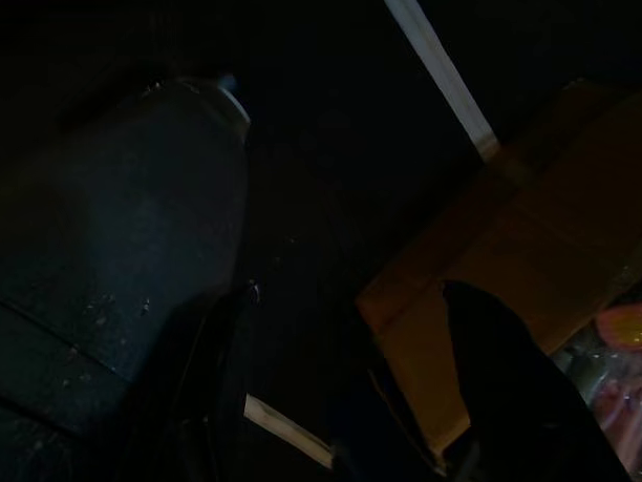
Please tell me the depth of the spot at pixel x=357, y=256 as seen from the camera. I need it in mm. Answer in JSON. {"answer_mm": 682}
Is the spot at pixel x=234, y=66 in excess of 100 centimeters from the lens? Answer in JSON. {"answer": false}
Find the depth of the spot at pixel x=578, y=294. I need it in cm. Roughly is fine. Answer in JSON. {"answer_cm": 42}
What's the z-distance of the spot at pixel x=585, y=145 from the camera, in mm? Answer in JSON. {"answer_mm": 517}
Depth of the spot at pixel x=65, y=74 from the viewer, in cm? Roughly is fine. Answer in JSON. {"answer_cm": 54}
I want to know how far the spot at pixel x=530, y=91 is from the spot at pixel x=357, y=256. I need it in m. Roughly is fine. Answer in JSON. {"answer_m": 0.37}
